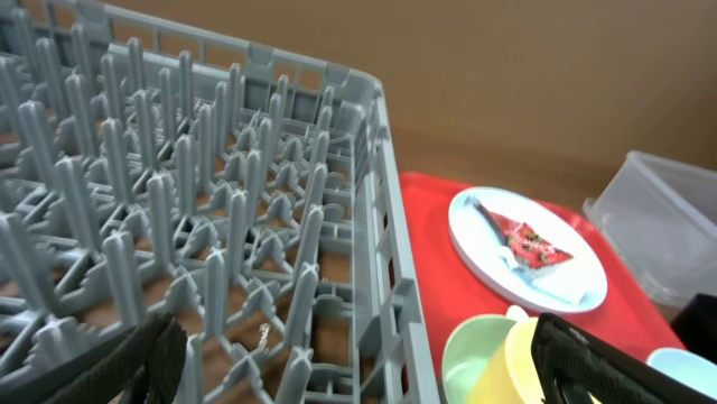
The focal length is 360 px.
Question: gripper pushed 80 cm where it points... still short of the grey rack @ (x=168, y=129)? Reply YES or NO.
Answer: NO

Question: need to line the fingers up with the grey rack @ (x=168, y=129), which way, left or right?
Answer: Left

